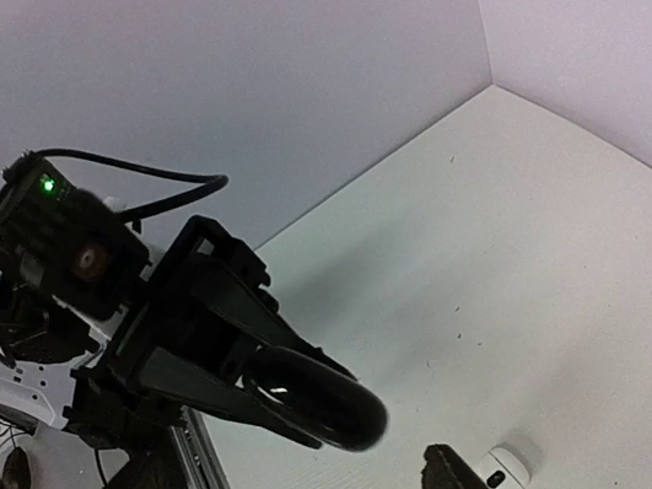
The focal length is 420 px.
The spot at (182,300) sits 0.179 m from the camera.
The spot at (163,149) has a depth from the camera of 0.497 m.
Weighing the spot at (194,237) against the spot at (635,455) for camera distance, the nearer is the spot at (194,237).
Comparing how far the spot at (479,138) and the spot at (564,449) are from the camera, the nearer is the spot at (564,449).
